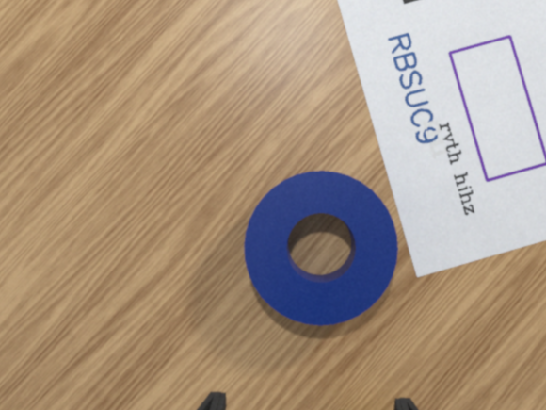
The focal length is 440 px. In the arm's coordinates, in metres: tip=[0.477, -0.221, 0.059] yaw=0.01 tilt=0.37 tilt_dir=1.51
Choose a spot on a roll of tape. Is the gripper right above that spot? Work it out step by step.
Roll of tape: at (336, 286)
Spot straight below the gripper: (307, 313)
Offset right in the picture ≈ 0.013 m
Offset up in the picture ≈ 0.013 m
Picture right, in the arm's axes = (cos(yaw), sin(yaw)) = (cos(0.01), sin(0.01)) = (1.000, 0.010)
Picture up, in the arm's axes = (-sin(yaw), cos(yaw)) = (-0.010, 1.000)
Move = offset right × picture right + offset up × picture up = 0.013 × (1.000, 0.010) + 0.013 × (-0.010, 1.000) = (0.013, 0.013) m
Goal = tip + move = (0.477, -0.221) + (0.013, 0.013) = (0.490, -0.208) m
Distance to move = √(0.013² + 0.013²) = 0.018 m
Lined up (within 0.02 m)? 0.018 < 0.02, so yes
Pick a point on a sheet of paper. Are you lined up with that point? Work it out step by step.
Sheet of paper: at (500, 75)
Spot straight below the gripper: (307, 313)
Offset right in the picture ≈ 0.096 m
Offset up in the picture ≈ 0.118 m
Picture right, in the arm's axes = (cos(yaw), sin(yaw)) = (cos(0.01), sin(0.01)) = (1.000, 0.010)
Picture up, in the arm's axes = (-sin(yaw), cos(yaw)) = (-0.010, 1.000)
Move = offset right × picture right + offset up × picture up = 0.096 × (1.000, 0.010) + 0.118 × (-0.010, 1.000) = (0.095, 0.119) m
Goal = tip + move = (0.477, -0.221) + (0.095, 0.119) = (0.572, -0.102) m
Distance to move = √(0.095² + 0.119²) = 0.152 m
Lined up (within 0.02 m)? 0.152 ≥ 0.02, so no
